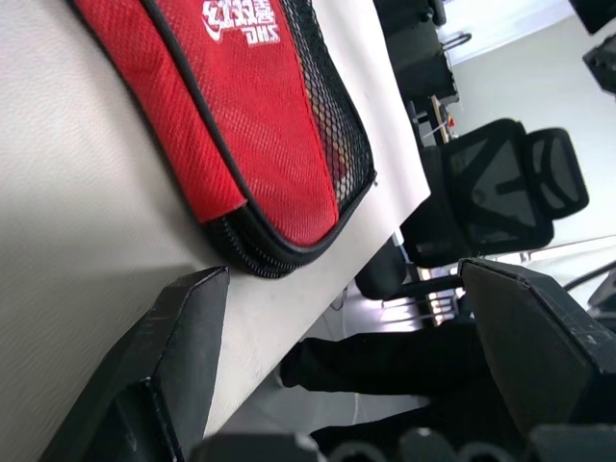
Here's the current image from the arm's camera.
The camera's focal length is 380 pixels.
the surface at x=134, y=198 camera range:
9.3 centimetres
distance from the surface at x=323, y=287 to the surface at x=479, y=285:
8.4 centimetres
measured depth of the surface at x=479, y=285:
9.8 centimetres
